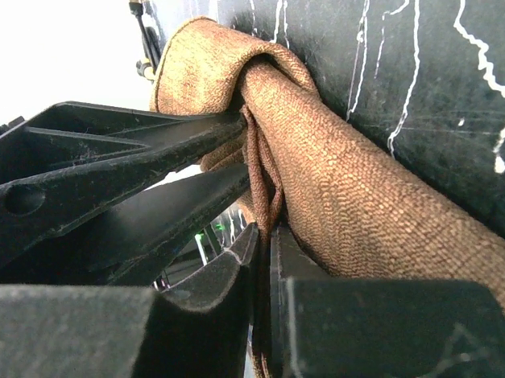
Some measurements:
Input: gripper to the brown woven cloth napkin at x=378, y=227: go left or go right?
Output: right
